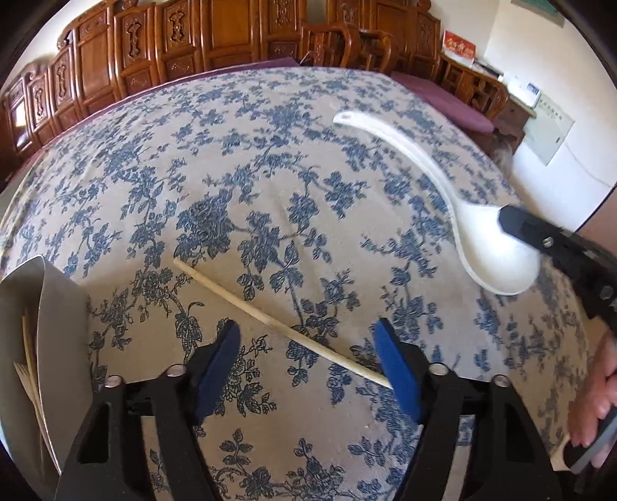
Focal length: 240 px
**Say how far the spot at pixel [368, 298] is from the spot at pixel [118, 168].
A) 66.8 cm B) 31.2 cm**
B)

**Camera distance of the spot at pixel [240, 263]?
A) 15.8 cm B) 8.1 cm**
A)

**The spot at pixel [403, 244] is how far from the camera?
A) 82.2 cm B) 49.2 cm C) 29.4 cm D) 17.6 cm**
D)

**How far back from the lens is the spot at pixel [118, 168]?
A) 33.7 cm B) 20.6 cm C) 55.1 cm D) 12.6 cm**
B)

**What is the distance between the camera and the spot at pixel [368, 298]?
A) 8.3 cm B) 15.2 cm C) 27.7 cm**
B)

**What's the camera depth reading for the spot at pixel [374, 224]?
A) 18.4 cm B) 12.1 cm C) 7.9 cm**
A)

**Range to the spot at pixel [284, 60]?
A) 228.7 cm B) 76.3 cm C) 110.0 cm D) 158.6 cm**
B)

